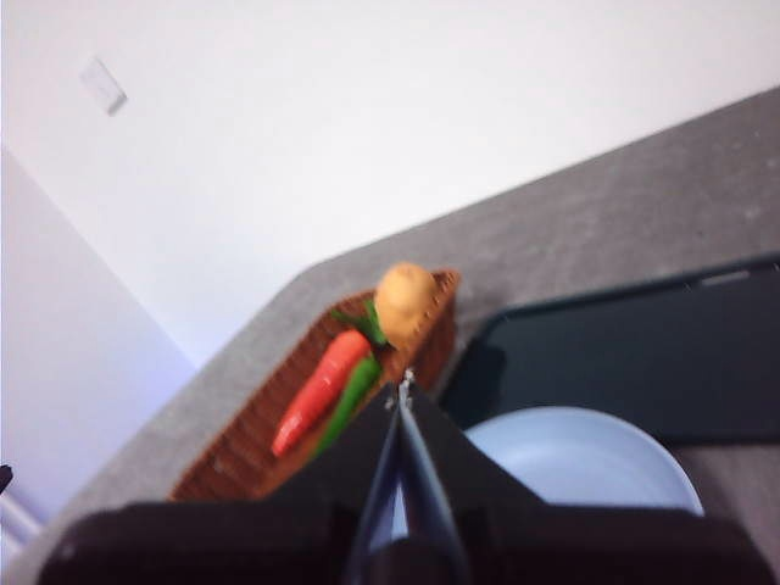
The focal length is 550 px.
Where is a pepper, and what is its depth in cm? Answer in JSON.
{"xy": [323, 386], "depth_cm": 52.9}
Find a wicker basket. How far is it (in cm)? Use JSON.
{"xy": [239, 468], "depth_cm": 49.8}
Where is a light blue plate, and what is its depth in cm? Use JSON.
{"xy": [578, 456], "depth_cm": 33.6}
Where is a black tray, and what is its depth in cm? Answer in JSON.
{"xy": [675, 356], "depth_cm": 35.9}
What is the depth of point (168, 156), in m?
1.055
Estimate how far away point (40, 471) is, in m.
1.383
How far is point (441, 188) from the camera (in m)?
0.867
